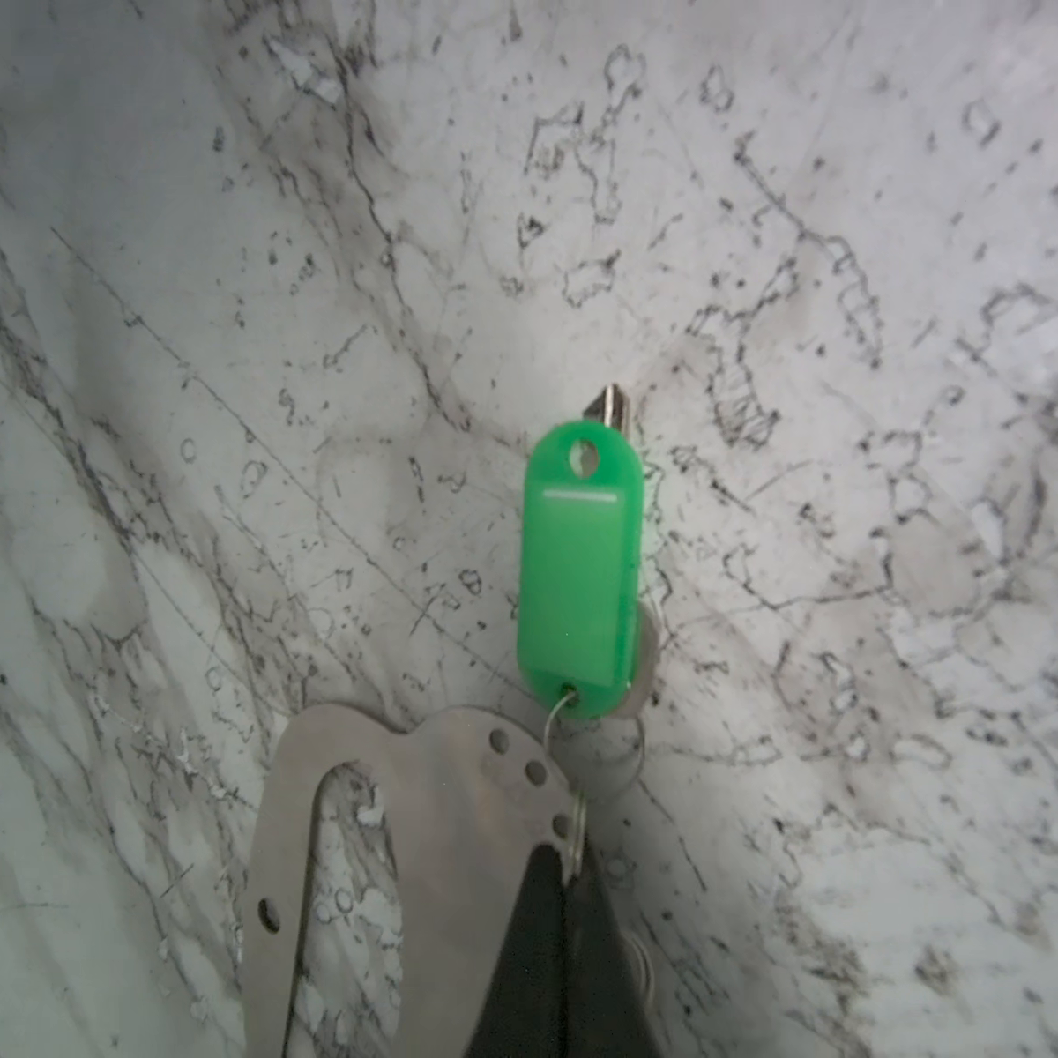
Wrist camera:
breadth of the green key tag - 0.8 inches
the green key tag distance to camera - 4.0 inches
